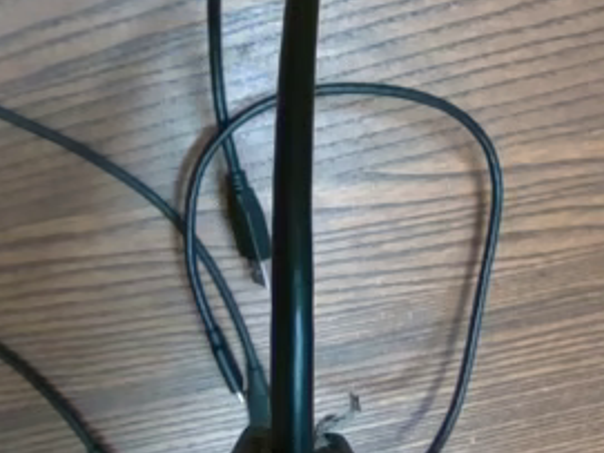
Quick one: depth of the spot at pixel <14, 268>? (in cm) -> 29.1 centimeters.
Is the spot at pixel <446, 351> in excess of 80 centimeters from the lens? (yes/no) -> No.
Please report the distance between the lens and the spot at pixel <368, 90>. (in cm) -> 30.9 centimeters.
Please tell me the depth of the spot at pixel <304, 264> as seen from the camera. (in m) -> 0.094 meters.
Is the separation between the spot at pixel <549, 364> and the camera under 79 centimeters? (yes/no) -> Yes.
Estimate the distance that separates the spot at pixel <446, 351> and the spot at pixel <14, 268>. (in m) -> 0.191 meters.
